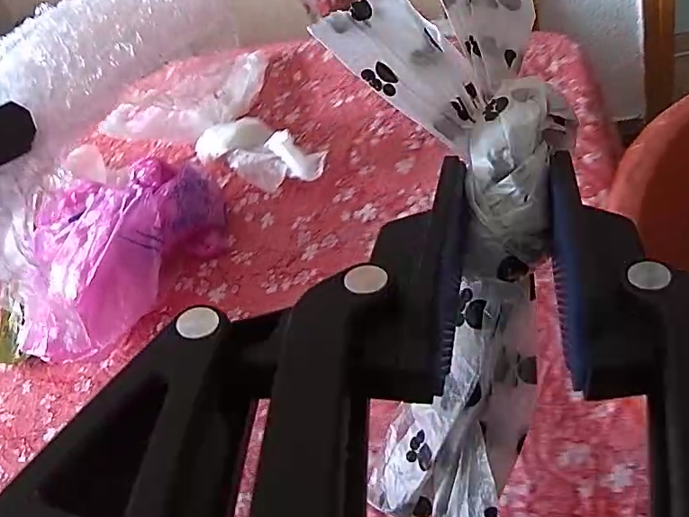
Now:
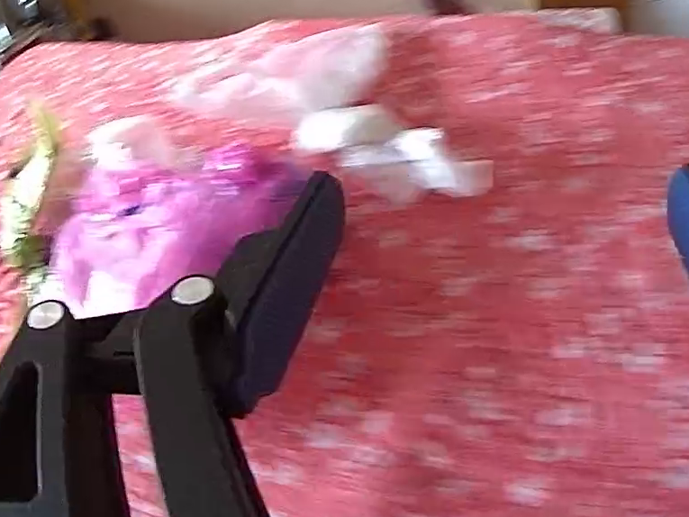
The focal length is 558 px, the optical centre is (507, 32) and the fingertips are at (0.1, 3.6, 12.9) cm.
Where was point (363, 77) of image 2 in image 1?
[246, 96]
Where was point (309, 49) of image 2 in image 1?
[207, 78]
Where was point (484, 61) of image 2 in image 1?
[340, 73]
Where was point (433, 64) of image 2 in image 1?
[302, 80]
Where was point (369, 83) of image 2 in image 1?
[251, 100]
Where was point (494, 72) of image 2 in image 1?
[347, 81]
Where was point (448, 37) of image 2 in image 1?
[314, 56]
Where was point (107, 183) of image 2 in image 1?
[60, 199]
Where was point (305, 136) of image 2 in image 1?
[202, 147]
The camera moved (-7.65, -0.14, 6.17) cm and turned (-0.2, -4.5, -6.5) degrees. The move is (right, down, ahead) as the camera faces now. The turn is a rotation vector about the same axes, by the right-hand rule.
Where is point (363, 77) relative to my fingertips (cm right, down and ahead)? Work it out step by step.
In image 1: (246, 96)
Lens distortion: too large to triangulate
Depth ~ 32.1 cm
Right of the camera ~ -8.5 cm
Down from the camera ~ 2.7 cm
From the fingertips = (right, down, depth) - fingertips = (-8.5, 2.7, 32.1) - (0.1, 3.6, 12.9) = (-8.6, -0.9, 19.2) cm
Between the fingers? no
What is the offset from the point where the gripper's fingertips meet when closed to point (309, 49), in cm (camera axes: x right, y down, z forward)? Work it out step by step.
In image 1: (207, 78)
Lens distortion: too large to triangulate
Depth ~ 33.7 cm
Right of the camera ~ -12.5 cm
Down from the camera ~ 1.1 cm
From the fingertips = (right, down, depth) - fingertips = (-12.5, 1.1, 33.7) - (0.1, 3.6, 12.9) = (-12.6, -2.5, 20.8) cm
Between the fingers? no
